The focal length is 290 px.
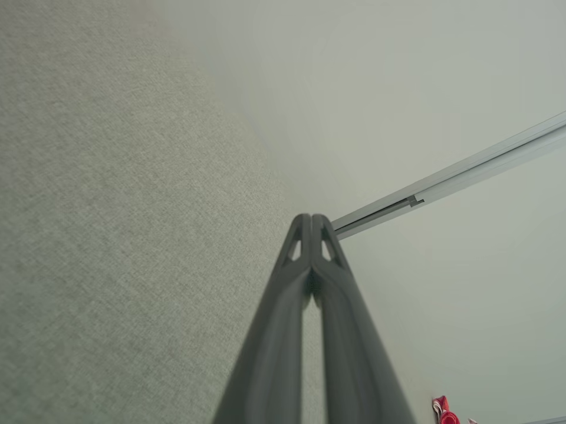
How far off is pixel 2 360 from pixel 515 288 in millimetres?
980

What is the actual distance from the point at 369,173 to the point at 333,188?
0.332 ft

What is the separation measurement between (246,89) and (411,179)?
44.9 centimetres

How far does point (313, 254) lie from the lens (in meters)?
0.09

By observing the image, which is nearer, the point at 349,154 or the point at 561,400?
the point at 349,154

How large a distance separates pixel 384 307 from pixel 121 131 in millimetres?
856

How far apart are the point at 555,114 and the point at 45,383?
2.685 ft

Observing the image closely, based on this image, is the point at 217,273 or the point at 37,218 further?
the point at 217,273

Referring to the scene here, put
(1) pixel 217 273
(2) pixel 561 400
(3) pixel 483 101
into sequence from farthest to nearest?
(2) pixel 561 400, (3) pixel 483 101, (1) pixel 217 273

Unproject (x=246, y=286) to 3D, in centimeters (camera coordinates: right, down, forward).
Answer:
(-3.0, 6.3, 25.4)

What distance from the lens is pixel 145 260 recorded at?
19.5cm

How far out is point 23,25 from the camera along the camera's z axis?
20.0 cm

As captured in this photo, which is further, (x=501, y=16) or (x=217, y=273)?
(x=501, y=16)

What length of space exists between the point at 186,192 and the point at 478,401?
1293 millimetres

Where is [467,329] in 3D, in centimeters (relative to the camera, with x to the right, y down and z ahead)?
(56.7, 36.5, 84.0)

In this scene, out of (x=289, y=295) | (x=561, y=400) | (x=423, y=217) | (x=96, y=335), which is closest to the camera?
(x=289, y=295)

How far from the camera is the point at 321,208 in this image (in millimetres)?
777

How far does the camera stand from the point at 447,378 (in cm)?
96.2

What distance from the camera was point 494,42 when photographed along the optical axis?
0.50 meters

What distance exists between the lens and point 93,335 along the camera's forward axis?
156mm

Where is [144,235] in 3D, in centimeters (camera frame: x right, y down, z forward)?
(-9.0, 1.5, 20.2)

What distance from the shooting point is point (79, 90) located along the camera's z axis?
21.3 centimetres

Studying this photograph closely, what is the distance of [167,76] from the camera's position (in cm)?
31.0
